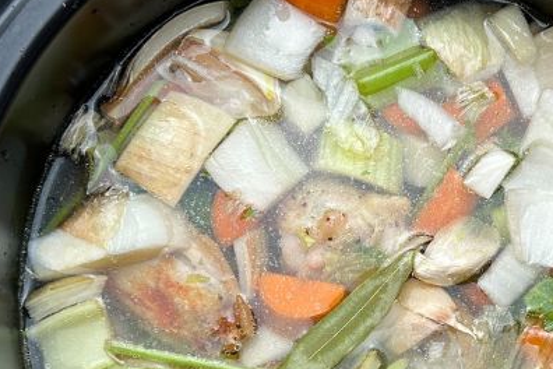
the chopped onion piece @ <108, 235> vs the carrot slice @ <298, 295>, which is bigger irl The chopped onion piece
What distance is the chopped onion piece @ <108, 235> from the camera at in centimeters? 42.1cm
